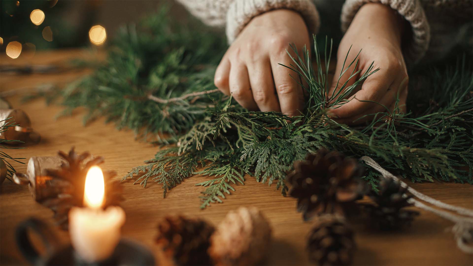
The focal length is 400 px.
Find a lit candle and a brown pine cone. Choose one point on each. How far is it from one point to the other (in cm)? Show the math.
Lit candle: at (94, 221), depth ≈ 23.8 cm
Brown pine cone: at (75, 184), depth ≈ 31.7 cm
Gap across the image ≈ 4.5 cm
Depth gap = 31.7 - 23.8 = 7.9 cm
Total distance = sqrt(gap across the image^2 + depth gap^2) = sqrt(4.5^2 + 7.9^2) = 9.1 cm
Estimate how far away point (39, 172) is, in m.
0.327
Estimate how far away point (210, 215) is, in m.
0.320
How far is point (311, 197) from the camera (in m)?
0.283
